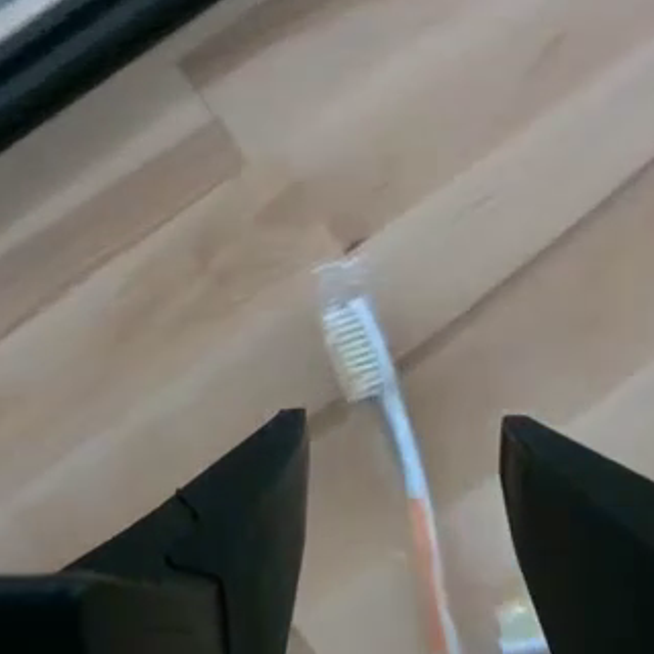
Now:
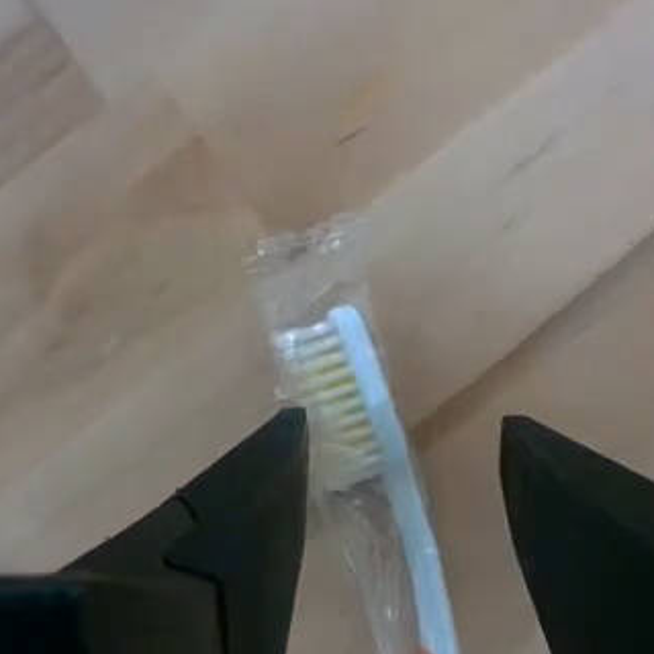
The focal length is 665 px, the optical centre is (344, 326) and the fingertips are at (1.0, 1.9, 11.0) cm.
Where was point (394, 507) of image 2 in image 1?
[387, 411]
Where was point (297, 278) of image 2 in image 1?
[337, 279]
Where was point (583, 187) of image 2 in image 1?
[502, 224]
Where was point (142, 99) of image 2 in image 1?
[270, 161]
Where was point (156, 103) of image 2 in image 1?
[277, 163]
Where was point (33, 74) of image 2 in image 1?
[210, 148]
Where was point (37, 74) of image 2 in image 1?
[212, 148]
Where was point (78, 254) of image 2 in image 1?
[225, 247]
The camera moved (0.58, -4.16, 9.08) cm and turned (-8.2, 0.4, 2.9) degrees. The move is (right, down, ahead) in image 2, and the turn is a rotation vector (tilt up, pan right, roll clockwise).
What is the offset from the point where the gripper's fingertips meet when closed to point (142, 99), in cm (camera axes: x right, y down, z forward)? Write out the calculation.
Same point in image 1: (270, 161)
Lens distortion: small
With the camera's turn undone = (270, 161) rotated by (8.2, -0.4, -2.9) degrees = (251, 60)
Shift in x = 251 − 142 = 109 px
Pixels from centre = 251 − 344 = -93 px
Depth = (focal length × move right − pixels from centre × move ahead) ÷ shift = (665 × 0.58 − (-93) × 9.08) ÷ 109 = (385.7 − (-844.44)) ÷ 109 = 1230.14 ÷ 109 = 11.3 cm
Right of the camera = (x − centre x) × depth ÷ focal length = (142 − 344) × 11.3 ÷ 665 = -3.4 cm
Down from the camera = (y − centre y) × depth ÷ focal length = (99 − 326) × 11.3 ÷ 665 = -3.9 cm
From the fingertips = (right, down, depth) − fingertips = (-3.4, -3.9, 11.3) − (1.0, 1.9, 11.0) = (-4.4, -5.8, 0.3) cm
Between the fingers? no
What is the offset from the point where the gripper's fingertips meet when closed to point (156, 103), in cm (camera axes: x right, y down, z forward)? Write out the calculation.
Same point in image 1: (277, 163)
Lens distortion: small
With the camera's turn undone = (277, 163) rotated by (8.2, -0.4, -2.9) degrees = (258, 62)
Shift in x = 258 − 156 = 102 px
Pixels from centre = 258 − 344 = -86 px
Depth = (focal length × move right − pixels from centre × move ahead) ÷ shift = (665 × 0.58 − (-86) × 9.08) ÷ 102 = (385.7 − (-780.88)) ÷ 102 = 1166.58 ÷ 102 = 11.4 cm
Right of the camera = (x − centre x) × depth ÷ focal length = (156 − 344) × 11.4 ÷ 665 = -3.2 cm
Down from the camera = (y − centre y) × depth ÷ focal length = (103 − 326) × 11.4 ÷ 665 = -3.8 cm
From the fingertips = (right, down, depth) − fingertips = (-3.2, -3.8, 11.4) − (1.0, 1.9, 11.0) = (-4.2, -5.7, 0.4) cm
Between the fingers? no
